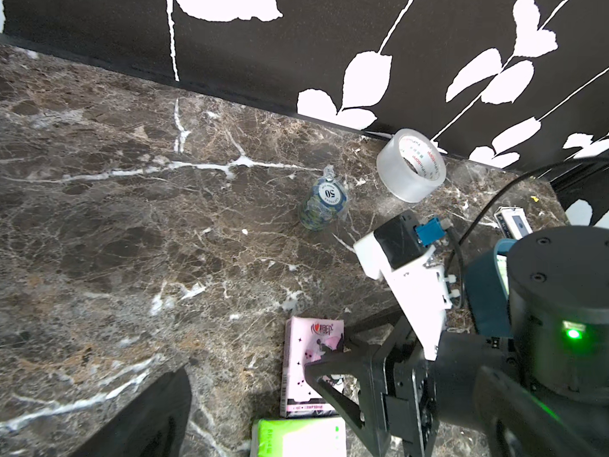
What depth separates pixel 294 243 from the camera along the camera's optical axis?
12.77 inches

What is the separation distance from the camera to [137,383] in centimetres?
23.0

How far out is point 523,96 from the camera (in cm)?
44.8

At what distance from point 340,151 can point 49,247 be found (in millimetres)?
323

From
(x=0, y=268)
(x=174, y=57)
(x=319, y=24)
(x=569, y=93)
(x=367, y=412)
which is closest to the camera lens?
(x=367, y=412)

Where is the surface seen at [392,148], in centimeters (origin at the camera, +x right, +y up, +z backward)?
(12.8, 10.8, -40.0)

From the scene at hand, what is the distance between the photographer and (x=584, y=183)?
0.653 metres

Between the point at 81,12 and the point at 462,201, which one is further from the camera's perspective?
the point at 462,201

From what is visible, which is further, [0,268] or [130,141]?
[130,141]

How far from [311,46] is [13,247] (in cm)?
34.0

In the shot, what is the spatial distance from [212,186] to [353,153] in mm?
211

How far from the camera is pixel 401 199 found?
421mm

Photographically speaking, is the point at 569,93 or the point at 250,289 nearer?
the point at 250,289

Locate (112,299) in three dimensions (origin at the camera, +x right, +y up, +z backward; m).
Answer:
(-0.149, -0.052, -0.247)

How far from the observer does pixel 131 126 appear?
1.030 feet

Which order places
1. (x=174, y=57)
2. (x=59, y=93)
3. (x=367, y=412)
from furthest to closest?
(x=174, y=57) → (x=59, y=93) → (x=367, y=412)

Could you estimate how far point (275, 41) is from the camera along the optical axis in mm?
351

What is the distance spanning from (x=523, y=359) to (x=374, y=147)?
36.1 centimetres

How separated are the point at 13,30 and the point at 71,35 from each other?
48 millimetres

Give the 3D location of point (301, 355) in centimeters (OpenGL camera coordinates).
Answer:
(-0.2, -10.2, -25.0)

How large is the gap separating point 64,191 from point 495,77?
554 mm

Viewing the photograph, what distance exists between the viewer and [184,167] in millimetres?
315

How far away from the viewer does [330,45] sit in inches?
14.12
